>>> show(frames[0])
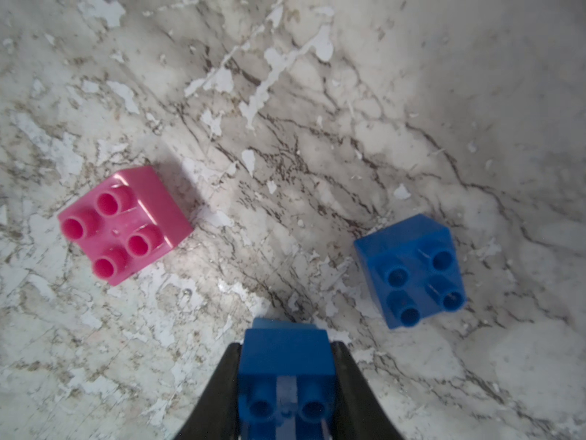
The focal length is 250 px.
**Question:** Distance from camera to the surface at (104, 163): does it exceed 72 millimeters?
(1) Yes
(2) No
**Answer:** 1

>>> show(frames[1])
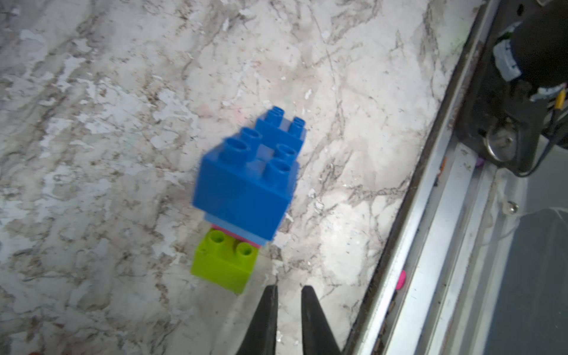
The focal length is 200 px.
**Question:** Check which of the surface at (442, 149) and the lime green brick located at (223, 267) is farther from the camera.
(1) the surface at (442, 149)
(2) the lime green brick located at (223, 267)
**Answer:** 1

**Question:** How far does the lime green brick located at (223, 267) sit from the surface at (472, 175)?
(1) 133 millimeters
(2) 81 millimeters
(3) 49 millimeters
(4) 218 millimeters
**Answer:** 4

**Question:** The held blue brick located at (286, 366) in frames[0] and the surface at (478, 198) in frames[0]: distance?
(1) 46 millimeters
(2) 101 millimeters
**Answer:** 2

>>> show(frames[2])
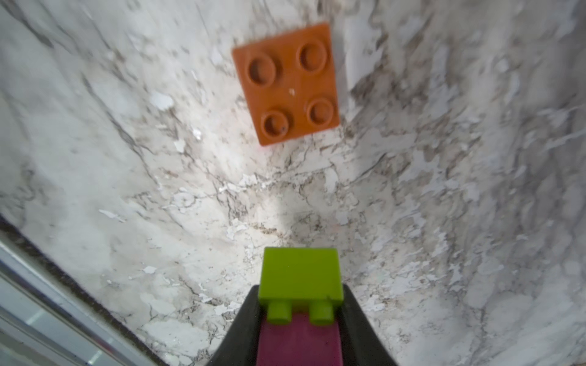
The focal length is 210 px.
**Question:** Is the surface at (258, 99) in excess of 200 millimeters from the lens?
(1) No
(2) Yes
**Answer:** 1

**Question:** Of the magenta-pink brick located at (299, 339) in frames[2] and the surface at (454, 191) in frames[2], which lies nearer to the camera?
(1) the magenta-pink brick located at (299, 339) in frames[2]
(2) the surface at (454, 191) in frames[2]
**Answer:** 1

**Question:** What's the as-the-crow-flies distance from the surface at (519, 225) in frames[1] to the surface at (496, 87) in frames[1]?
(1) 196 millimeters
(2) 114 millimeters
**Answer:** 2

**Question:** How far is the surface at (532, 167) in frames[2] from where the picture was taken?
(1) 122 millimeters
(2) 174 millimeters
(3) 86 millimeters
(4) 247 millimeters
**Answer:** 1

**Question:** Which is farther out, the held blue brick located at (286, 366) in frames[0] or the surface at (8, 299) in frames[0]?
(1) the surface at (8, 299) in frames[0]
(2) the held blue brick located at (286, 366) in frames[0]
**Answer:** 1

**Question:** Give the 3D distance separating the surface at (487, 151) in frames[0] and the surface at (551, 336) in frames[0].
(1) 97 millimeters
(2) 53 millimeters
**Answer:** 1

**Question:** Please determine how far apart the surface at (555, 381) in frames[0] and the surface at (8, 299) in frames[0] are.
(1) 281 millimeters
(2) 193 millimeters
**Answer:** 1

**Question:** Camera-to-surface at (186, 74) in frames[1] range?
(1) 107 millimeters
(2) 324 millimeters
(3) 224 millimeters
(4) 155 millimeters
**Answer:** 4

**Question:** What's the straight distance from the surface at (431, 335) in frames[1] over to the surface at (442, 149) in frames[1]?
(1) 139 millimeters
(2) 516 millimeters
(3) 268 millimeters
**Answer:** 1

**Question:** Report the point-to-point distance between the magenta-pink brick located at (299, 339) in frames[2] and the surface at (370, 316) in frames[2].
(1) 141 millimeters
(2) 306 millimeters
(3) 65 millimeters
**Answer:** 1

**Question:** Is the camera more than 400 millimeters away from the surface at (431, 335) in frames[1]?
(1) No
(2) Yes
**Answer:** 1

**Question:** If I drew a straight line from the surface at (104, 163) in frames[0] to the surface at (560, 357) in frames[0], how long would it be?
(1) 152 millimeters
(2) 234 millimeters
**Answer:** 2

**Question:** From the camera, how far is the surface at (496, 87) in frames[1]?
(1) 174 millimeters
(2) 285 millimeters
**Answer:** 1

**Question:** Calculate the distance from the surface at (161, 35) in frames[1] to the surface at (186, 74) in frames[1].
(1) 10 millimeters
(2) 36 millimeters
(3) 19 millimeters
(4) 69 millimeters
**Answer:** 2

